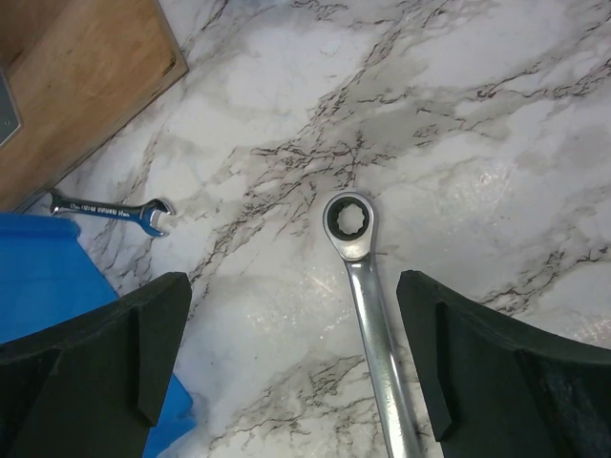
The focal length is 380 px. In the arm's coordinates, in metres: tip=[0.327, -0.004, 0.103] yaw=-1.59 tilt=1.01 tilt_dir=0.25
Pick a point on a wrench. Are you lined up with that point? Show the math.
Wrench: pixel (355, 247)
Going straight down, the gripper lands at: (352, 273)
Gap right in the image ~ 0.004 m
Gap up in the image ~ 0.016 m
Image right, in the arm's axes = (cos(yaw), sin(yaw)) = (cos(-1.59), sin(-1.59)) = (-0.019, -1.000)
Image up, in the arm's axes = (-sin(yaw), cos(yaw)) = (1.000, -0.019)
Move = gap right * image right + gap up * image up = 0.004 * (-0.019, -1.000) + 0.016 * (1.000, -0.019) = (0.016, -0.004) m
New position = tip + move = (0.327, -0.004) + (0.016, -0.004) = (0.343, -0.008) m
Length of the move = sqrt(0.016**2 + (-0.004)**2) = 0.016 m
Lined up (within 0.02 m)? 0.016 < 0.02, so yes
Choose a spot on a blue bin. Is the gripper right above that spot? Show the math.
Blue bin: pixel (52, 283)
Going straight down, the gripper lands at: (352, 273)
Gap right in the image ~ -0.211 m
Gap up in the image ~ -0.007 m
Image right, in the arm's axes = (cos(yaw), sin(yaw)) = (cos(-1.59), sin(-1.59)) = (-0.019, -1.000)
Image up, in the arm's axes = (-sin(yaw), cos(yaw)) = (1.000, -0.019)
Move = gap right * image right + gap up * image up = -0.211 * (-0.019, -1.000) + (-0.007) * (1.000, -0.019) = (-0.003, 0.211) m
New position = tip + move = (0.327, -0.004) + (-0.003, 0.211) = (0.324, 0.207) m
Length of the move = sqrt((-0.003)**2 + 0.211**2) = 0.211 m
Lined up (within 0.02 m)? 0.211 >= 0.02, so no
